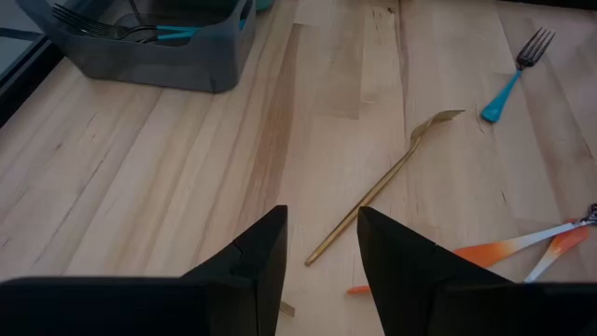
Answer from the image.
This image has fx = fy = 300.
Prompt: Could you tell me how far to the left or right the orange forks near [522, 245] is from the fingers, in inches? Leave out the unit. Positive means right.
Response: 6.7

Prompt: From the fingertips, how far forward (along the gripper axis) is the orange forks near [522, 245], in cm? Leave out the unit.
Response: 11.2

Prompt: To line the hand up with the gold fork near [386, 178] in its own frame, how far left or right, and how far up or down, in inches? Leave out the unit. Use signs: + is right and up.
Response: [2.6, -1.7]

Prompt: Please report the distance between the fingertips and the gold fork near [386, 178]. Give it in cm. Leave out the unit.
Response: 17.4

